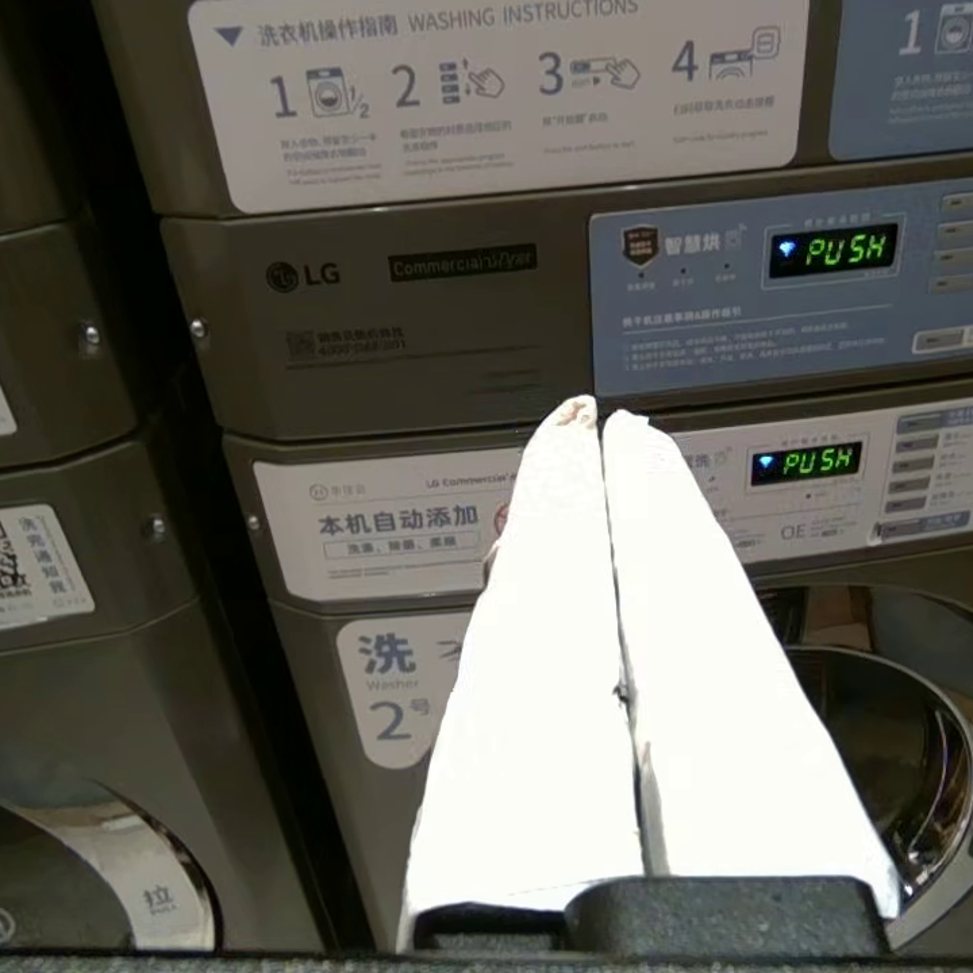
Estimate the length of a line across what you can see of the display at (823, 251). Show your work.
Physical size ≈ 6.9 cm
Opposite edges: (771, 257), (897, 243)
Size in the image = √((897 − 771)² + (257 − 243)²) = 127 px
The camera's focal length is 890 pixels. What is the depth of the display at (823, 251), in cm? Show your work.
Depth = focal length × physical size ÷ size in the image = 890 × 6.9 ÷ 127 = 48.4 cm
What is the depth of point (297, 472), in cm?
52.3
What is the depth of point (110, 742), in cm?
63.8
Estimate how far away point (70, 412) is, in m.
0.505
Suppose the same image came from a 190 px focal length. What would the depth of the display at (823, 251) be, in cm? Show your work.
Depth = focal length × physical size ÷ size in the image = 190 × 6.9 ÷ 127 = 10.3 cm
